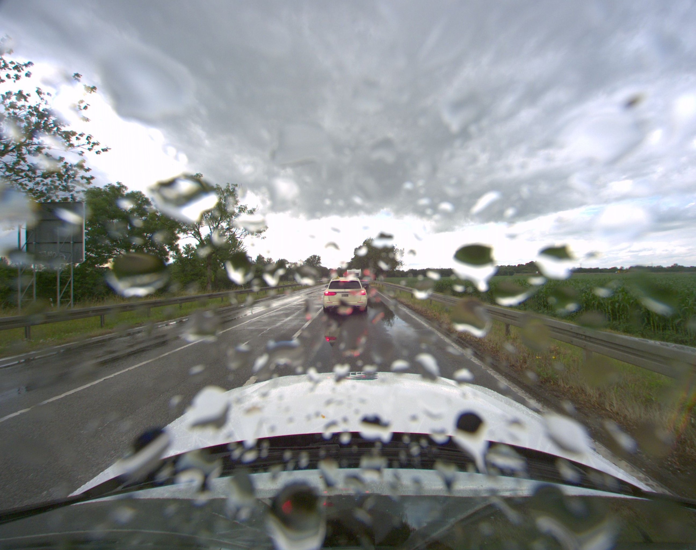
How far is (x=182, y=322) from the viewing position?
1260 centimetres

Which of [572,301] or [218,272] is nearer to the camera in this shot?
[572,301]

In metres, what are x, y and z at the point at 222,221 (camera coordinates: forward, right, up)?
(21.88, -10.96, 4.28)

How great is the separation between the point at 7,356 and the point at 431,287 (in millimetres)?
36695

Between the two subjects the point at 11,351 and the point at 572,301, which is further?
the point at 572,301

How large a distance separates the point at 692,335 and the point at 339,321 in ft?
38.2

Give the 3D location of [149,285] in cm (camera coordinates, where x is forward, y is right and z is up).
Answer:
(3141, -2457, -146)

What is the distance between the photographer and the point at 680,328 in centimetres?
919

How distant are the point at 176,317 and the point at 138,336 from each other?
1365 millimetres

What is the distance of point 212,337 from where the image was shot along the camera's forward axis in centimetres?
683

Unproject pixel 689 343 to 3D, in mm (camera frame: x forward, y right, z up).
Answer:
(8172, 10581, -2177)

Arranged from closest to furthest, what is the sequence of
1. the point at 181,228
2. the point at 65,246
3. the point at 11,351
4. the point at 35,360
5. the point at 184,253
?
the point at 11,351 < the point at 35,360 < the point at 65,246 < the point at 181,228 < the point at 184,253

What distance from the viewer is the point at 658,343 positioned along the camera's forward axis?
25.8 ft

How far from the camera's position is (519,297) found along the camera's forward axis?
17258mm

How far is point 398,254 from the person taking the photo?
2328 inches

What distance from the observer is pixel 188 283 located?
45.8 metres

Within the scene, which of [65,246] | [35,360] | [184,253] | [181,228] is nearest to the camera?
[35,360]

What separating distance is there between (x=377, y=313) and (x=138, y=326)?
8.57 meters

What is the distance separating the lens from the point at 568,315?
41.2 feet

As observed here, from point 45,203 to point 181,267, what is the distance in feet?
128

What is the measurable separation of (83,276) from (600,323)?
128ft

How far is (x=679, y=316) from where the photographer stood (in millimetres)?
8506

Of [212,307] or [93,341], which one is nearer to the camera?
[93,341]
